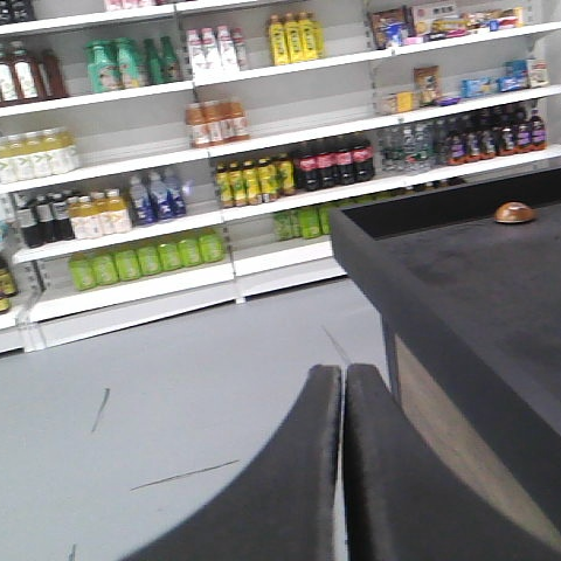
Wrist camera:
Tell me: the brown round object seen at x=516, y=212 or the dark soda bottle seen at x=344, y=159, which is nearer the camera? the brown round object
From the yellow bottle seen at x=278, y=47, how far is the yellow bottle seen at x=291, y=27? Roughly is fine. 103 millimetres
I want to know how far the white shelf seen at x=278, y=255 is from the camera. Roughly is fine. 2847 millimetres
